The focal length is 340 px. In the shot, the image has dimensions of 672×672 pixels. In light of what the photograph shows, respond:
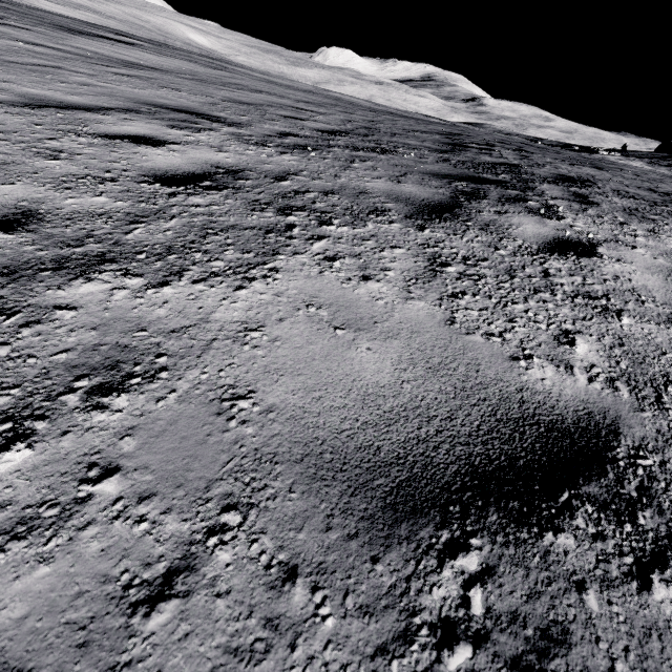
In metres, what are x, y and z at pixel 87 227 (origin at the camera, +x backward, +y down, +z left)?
(-1.98, -0.64, 1.46)

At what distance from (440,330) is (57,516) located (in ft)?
5.21

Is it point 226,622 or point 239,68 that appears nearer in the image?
point 226,622

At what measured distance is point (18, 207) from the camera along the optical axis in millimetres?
1978

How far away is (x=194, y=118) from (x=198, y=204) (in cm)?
299

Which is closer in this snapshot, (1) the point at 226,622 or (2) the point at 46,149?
(1) the point at 226,622

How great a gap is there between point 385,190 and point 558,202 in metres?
2.15

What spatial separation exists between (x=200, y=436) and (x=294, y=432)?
306 millimetres

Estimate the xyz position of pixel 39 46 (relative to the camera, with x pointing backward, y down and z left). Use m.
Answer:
(-6.98, -6.01, 6.17)

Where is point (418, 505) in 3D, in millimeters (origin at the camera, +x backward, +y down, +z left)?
(-1035, 522, -254)

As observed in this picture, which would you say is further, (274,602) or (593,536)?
(593,536)

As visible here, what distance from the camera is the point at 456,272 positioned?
2.20 m

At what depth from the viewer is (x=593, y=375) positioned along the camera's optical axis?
1638 mm

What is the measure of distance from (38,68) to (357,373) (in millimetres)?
7130

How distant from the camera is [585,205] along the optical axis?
13.1ft

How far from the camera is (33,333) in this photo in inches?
51.3

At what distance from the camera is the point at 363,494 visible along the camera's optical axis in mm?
1033

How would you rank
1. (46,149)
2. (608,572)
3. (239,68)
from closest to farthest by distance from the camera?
(608,572)
(46,149)
(239,68)

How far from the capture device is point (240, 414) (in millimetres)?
1182

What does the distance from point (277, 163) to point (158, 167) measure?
1259 mm

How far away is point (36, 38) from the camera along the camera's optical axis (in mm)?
7820

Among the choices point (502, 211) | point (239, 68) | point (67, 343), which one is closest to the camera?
point (67, 343)

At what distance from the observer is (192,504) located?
927 mm
